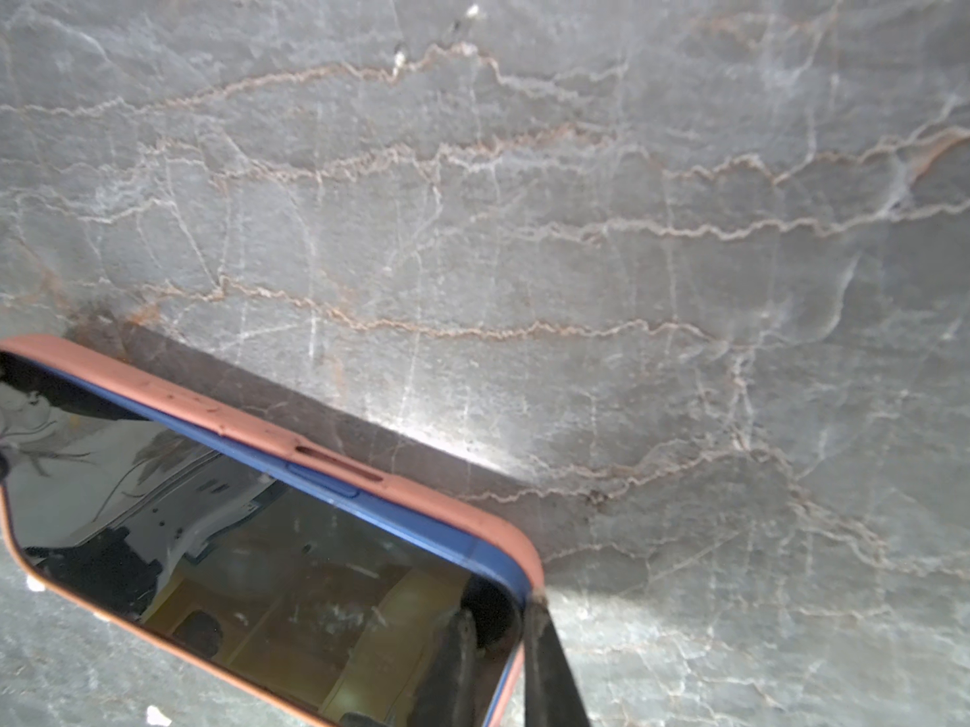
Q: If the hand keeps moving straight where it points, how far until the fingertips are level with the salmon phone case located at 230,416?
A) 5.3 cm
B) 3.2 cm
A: B)
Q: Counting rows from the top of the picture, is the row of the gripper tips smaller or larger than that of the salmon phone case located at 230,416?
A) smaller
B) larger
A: B)
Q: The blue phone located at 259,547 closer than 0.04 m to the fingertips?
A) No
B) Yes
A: A)
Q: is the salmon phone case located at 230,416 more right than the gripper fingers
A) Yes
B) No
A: B)
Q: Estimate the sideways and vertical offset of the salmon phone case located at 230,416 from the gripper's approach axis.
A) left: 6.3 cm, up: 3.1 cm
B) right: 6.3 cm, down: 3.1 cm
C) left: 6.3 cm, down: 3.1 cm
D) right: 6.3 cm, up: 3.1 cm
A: A)
